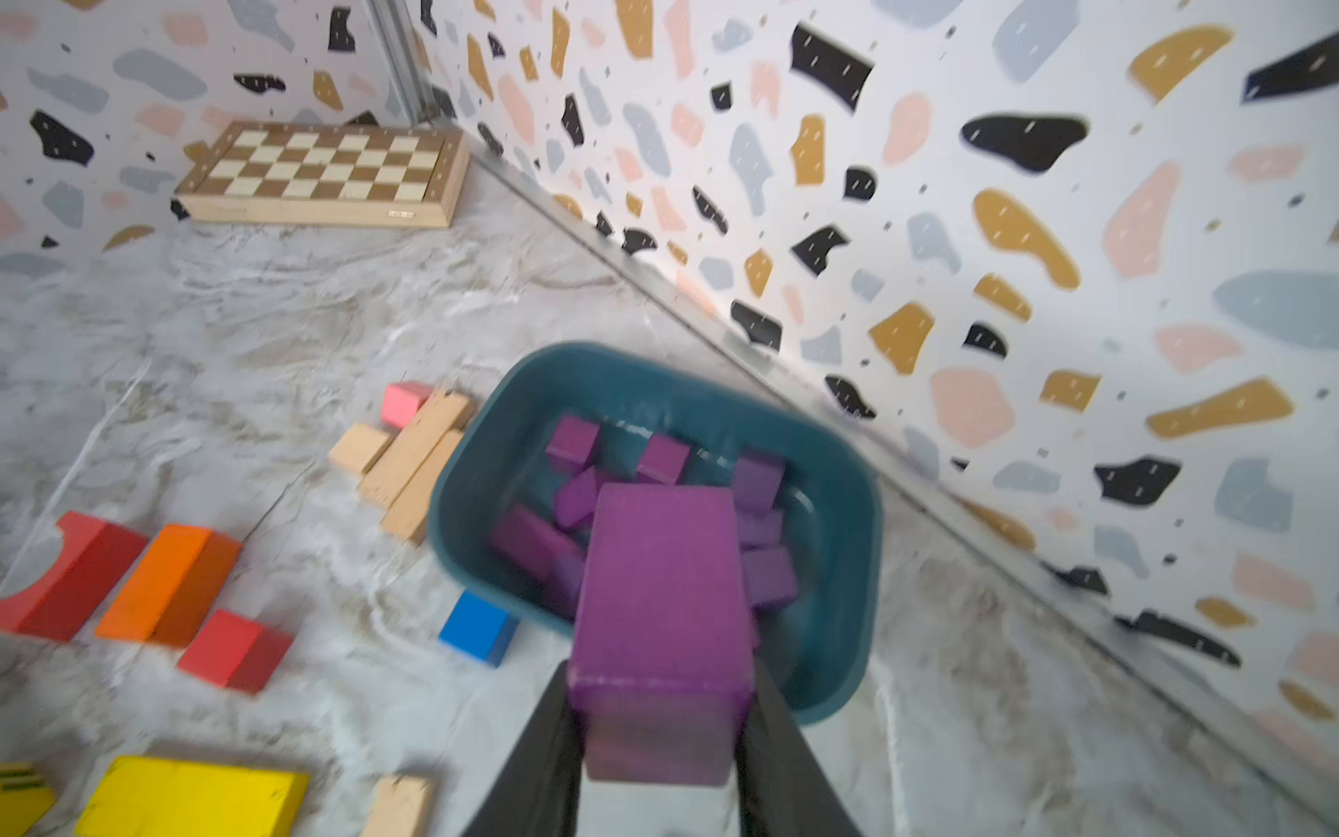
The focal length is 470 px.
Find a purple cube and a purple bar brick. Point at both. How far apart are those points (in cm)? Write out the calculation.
Purple cube: pixel (662, 658), depth ≈ 7.6 cm
Purple bar brick: pixel (769, 570), depth ≈ 28.2 cm
Offset across the image ≈ 8.3 cm
Depth offset = 28.2 - 7.6 = 20.6 cm
Total distance = √(offset across the image² + depth offset²) = √(8.3² + 20.6²) = 22.2 cm
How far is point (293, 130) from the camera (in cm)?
49.1
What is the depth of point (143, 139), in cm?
46.1
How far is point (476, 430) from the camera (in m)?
0.280
